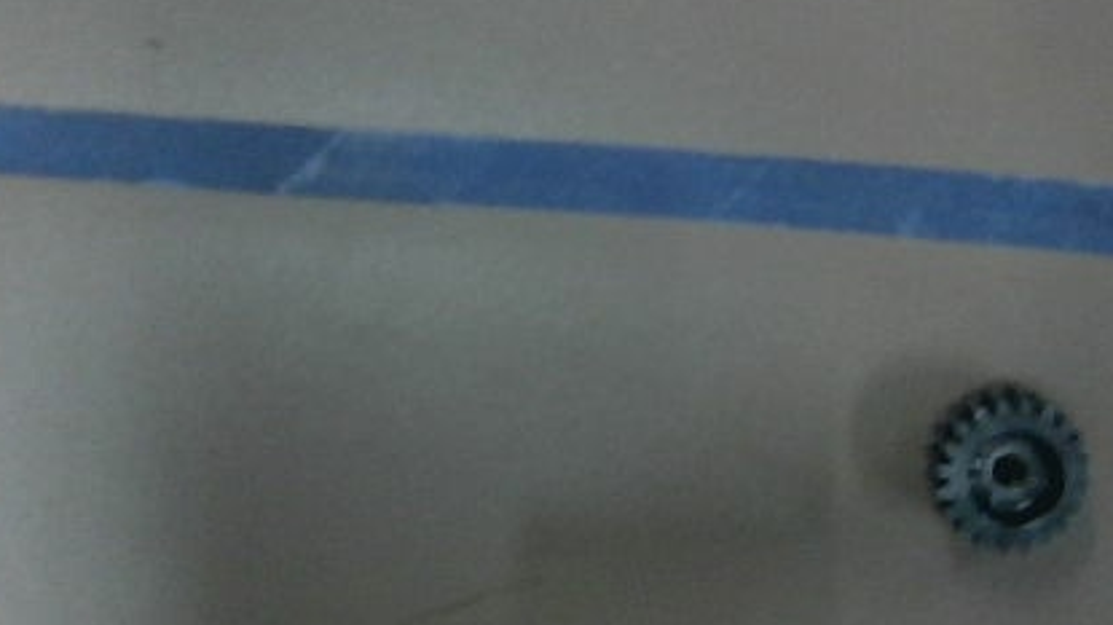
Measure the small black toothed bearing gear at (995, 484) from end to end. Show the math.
Actual size ≈ 2.3 cm
Edges: (961, 533), (1053, 404)
Size in pixels = √((1053 − 961)² + (533 − 404)²) = 158 px
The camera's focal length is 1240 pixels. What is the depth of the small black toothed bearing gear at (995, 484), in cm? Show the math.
Distance from the camera = focal length × actual size / size in pixels = 1240 × 2.3 / 158 = 18.1 cm
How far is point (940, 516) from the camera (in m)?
0.18
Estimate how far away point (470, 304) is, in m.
0.18
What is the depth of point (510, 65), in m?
0.18
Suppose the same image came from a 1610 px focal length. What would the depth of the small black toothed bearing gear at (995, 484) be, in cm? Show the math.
Distance from the camera = focal length × actual size / size in pixels = 1610 × 2.3 / 158 = 23.4 cm
